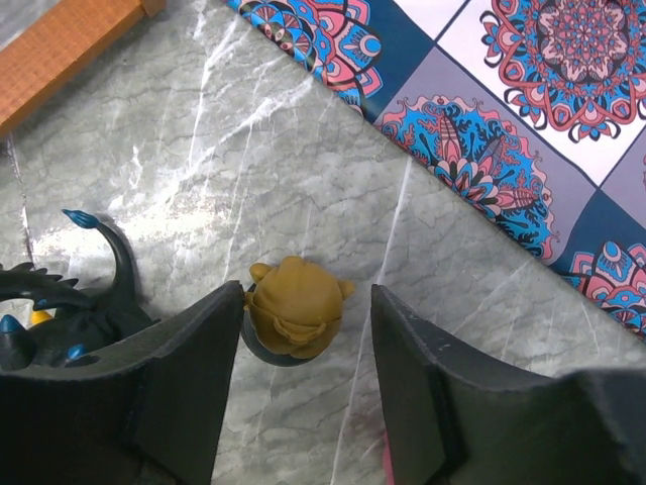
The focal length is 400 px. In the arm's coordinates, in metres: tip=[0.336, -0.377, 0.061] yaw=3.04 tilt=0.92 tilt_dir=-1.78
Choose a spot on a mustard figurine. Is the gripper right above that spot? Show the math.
Mustard figurine: pixel (295, 298)
Where the gripper would land: (305, 292)
Gap right in the picture ≈ -0.004 m
Gap up in the picture ≈ -0.002 m
Picture right, in the arm's axes = (cos(yaw), sin(yaw)) = (cos(3.04), sin(3.04)) = (-0.995, 0.101)
Picture up, in the arm's axes = (-sin(yaw), cos(yaw)) = (-0.101, -0.995)
Move = gap right · picture right + gap up · picture up = -0.004 · (-0.995, 0.101) + (-0.002) · (-0.101, -0.995) = (0.004, 0.002) m
Goal = tip + move = (0.336, -0.377) + (0.004, 0.002) = (0.340, -0.375) m
Length of the move = √(0.004² + 0.002²) = 0.004 m
Lined up (within 0.02 m)? 0.004 < 0.02, so yes
